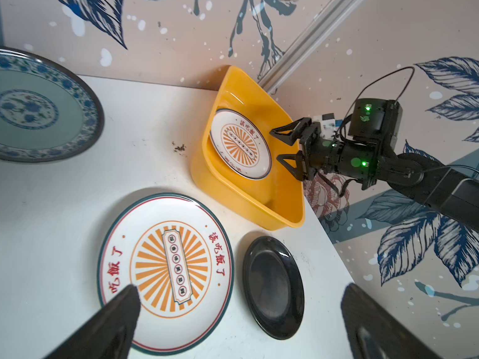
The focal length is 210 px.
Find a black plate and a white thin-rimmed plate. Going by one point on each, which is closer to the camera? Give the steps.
Black plate: pixel (273, 286), depth ≈ 37.2 cm
White thin-rimmed plate: pixel (167, 252), depth ≈ 28.3 cm
Compare the depths: 28.3 < 37.2
Answer: white thin-rimmed plate
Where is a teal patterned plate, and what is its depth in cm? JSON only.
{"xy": [21, 111], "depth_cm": 24.5}
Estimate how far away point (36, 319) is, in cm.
18.5
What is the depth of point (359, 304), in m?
0.08
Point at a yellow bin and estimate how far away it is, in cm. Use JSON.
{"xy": [273, 202], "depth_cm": 48.0}
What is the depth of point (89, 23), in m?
0.29
